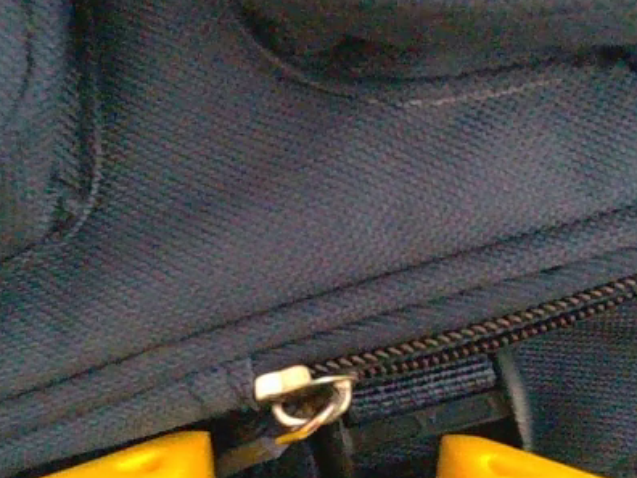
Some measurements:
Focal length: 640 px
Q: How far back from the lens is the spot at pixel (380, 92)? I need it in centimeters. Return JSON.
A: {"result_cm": 7}
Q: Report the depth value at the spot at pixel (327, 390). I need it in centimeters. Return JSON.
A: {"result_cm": 9}
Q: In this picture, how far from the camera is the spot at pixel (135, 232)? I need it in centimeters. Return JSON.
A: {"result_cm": 8}
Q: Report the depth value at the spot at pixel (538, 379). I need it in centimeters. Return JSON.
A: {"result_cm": 10}
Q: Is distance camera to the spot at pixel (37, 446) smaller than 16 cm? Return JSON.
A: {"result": true}
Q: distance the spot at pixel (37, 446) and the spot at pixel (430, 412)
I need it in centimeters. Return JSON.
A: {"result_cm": 5}
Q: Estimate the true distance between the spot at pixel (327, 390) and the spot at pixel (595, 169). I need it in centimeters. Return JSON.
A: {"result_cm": 4}
